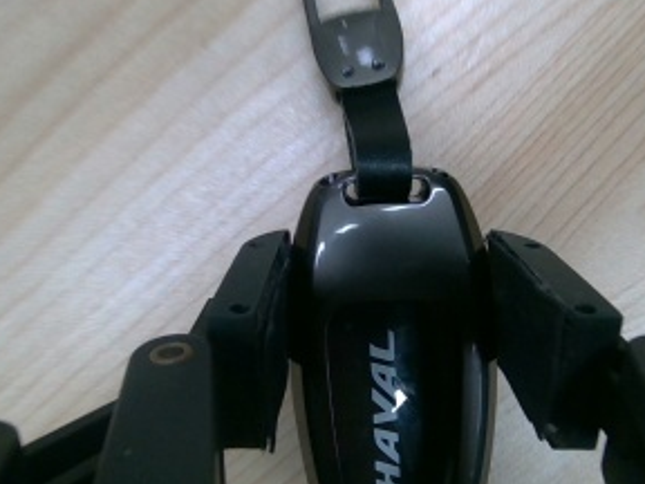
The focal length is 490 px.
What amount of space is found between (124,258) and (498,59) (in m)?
0.113

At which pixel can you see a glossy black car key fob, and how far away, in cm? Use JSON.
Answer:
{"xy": [386, 343], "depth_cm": 8.5}

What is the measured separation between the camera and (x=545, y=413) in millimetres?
76

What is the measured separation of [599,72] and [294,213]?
8.8cm

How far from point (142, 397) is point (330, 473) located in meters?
0.041

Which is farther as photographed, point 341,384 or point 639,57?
point 639,57

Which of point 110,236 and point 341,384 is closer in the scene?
point 341,384

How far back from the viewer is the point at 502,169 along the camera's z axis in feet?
0.418

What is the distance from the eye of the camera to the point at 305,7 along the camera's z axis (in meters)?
0.123

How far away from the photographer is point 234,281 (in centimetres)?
8.3

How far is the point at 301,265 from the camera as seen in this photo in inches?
3.53

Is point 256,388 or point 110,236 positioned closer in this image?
point 256,388

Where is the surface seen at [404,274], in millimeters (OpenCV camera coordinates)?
(14, 6, 85)

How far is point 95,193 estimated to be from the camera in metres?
0.132

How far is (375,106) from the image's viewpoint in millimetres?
95

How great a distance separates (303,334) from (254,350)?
0.060 ft

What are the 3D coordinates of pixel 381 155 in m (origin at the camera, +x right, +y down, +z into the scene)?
(0.011, -0.015, 0.087)

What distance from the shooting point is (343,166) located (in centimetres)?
12.9
